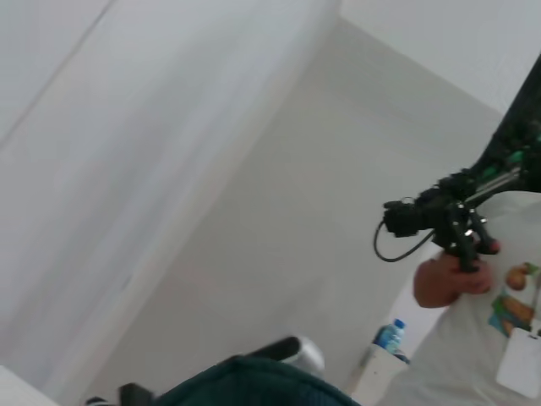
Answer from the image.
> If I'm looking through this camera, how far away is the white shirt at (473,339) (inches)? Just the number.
35.4
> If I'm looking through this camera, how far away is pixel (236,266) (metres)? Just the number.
1.647
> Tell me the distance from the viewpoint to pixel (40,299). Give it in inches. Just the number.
34.2
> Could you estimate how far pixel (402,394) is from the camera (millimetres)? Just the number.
964
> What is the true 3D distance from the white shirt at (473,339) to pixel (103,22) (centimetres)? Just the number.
76.6
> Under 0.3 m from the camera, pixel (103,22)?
no
